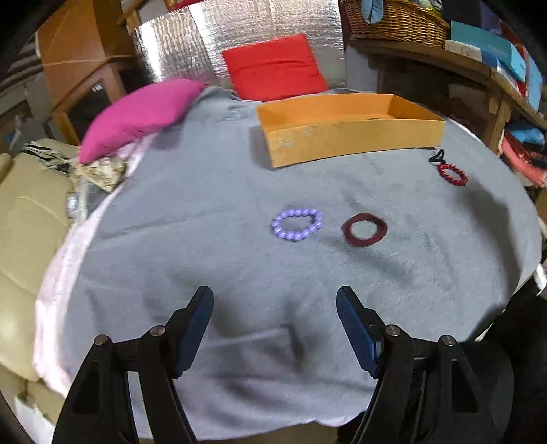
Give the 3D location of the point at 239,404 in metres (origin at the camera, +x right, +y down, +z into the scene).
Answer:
(-0.030, 0.149, 0.136)

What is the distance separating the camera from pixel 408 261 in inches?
7.17

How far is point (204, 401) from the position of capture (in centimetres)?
13.9

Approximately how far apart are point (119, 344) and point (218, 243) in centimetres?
18.4

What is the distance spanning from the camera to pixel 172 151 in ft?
1.562

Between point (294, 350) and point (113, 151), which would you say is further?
point (113, 151)

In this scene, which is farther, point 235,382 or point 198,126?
point 198,126

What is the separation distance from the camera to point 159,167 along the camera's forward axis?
0.431 meters

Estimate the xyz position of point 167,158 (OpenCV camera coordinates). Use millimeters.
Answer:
(-263, -187, 451)

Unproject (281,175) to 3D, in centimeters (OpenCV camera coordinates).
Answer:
(1.2, -9.1, 31.2)

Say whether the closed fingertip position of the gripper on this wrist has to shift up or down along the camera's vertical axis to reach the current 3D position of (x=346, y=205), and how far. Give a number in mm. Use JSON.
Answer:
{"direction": "up", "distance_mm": 70}

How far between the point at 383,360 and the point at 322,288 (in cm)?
12.8

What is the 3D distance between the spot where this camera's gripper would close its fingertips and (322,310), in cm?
7.3

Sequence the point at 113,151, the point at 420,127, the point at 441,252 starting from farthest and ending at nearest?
1. the point at 113,151
2. the point at 420,127
3. the point at 441,252

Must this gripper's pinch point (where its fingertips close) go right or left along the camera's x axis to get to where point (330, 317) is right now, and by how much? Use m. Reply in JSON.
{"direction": "right", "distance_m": 0.051}

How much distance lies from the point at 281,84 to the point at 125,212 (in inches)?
29.58

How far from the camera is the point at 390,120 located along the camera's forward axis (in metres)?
0.266

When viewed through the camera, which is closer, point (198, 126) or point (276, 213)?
point (276, 213)

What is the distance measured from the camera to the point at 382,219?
0.221 meters

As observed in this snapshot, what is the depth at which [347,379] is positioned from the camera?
13.8 centimetres

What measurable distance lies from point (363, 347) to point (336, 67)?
1213 mm

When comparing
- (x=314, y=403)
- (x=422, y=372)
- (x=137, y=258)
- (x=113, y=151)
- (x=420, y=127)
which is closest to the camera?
(x=422, y=372)

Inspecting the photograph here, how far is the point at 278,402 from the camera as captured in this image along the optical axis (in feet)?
0.444

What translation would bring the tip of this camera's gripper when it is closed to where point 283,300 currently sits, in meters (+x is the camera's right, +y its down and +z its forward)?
(0.010, 0.026, 0.058)

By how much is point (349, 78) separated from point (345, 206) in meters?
1.096

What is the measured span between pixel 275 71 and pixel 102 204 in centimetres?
81.9

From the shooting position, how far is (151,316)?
193 mm
